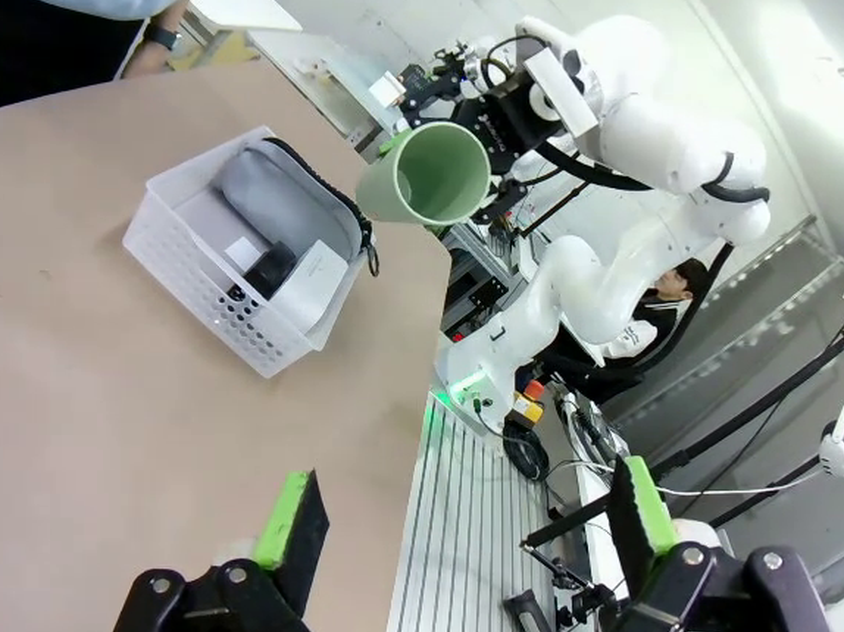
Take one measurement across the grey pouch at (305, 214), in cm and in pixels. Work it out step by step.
Physical size ~ 9.0 cm
Opposite edges: (281, 242), (330, 186)
Size in the image = sqrt((330 - 281)**2 + (242 - 186)**2) = 74 px
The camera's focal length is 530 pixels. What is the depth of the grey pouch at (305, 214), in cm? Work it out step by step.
Distance from the camera = focal length * physical size / size in the image = 530 * 9.0 / 74 = 64.5 cm
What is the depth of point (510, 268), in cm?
201.3
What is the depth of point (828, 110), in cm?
215.6
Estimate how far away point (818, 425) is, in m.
2.48
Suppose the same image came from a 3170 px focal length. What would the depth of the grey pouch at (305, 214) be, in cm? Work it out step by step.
Distance from the camera = focal length * physical size / size in the image = 3170 * 9.0 / 74 = 385.5 cm
